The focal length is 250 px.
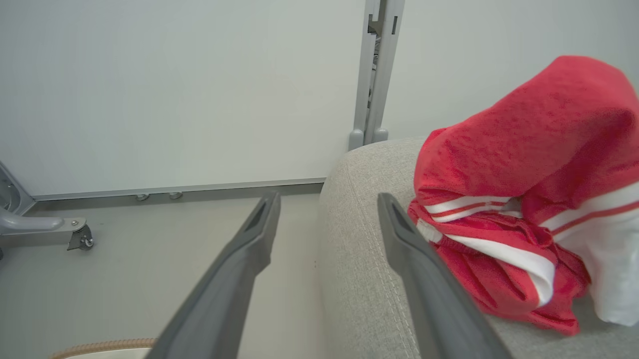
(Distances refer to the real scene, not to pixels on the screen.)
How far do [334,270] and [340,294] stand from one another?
3.6cm

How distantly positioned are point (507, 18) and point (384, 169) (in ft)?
1.692

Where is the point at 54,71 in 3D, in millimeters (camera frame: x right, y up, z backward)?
(-643, 309, -577)

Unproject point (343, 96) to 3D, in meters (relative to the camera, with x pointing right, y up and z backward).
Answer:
(0.067, 0.278, -0.686)

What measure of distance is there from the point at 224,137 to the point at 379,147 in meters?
0.512

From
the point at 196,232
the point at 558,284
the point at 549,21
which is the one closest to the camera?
the point at 558,284

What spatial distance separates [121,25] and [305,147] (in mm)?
522

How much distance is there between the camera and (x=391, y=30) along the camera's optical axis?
22.09 inches

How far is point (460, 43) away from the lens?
576mm

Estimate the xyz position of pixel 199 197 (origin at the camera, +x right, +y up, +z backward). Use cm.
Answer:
(-45.7, 0.1, -95.8)

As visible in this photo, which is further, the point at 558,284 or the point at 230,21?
the point at 230,21

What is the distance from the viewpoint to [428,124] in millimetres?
723

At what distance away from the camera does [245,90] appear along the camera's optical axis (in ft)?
2.166

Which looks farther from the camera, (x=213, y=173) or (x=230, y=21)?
(x=213, y=173)

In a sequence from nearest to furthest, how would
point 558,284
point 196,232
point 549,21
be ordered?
point 558,284 < point 549,21 < point 196,232

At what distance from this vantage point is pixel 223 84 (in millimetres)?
643

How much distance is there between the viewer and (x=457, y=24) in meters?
0.555

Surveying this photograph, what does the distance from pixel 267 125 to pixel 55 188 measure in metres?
0.772

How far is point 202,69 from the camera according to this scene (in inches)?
24.22

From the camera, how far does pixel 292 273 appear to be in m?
0.671

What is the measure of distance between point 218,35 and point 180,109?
22.4cm

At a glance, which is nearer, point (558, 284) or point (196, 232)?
point (558, 284)

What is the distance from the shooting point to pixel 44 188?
2.683 feet
